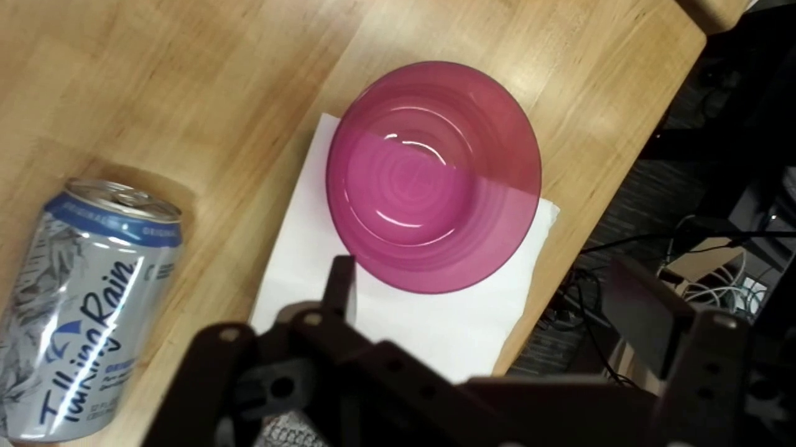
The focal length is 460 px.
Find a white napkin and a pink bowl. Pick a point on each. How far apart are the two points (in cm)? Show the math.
White napkin: at (451, 328), depth ~ 29.7 cm
Pink bowl: at (435, 165), depth ~ 27.2 cm
Offset in the image plane ~ 10.4 cm
Depth offset = 29.7 - 27.2 = 2.5 cm
Straight-line distance = sqrt(offset in the image plane**2 + depth offset**2) = sqrt(10.4**2 + 2.5**2) = 10.7 cm
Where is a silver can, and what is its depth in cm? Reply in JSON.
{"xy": [103, 250], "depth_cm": 20.3}
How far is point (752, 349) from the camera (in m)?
0.104
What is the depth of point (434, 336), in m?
0.294
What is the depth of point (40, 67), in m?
0.237
